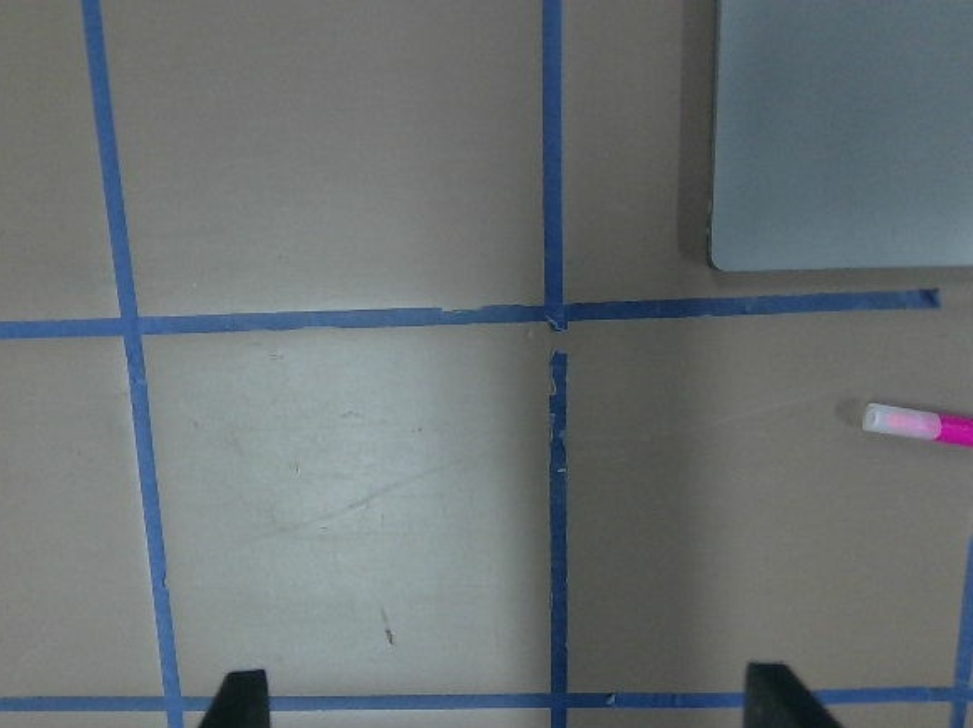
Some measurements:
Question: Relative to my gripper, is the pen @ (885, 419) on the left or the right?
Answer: Right

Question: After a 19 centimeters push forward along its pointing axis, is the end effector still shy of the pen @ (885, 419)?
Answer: Yes

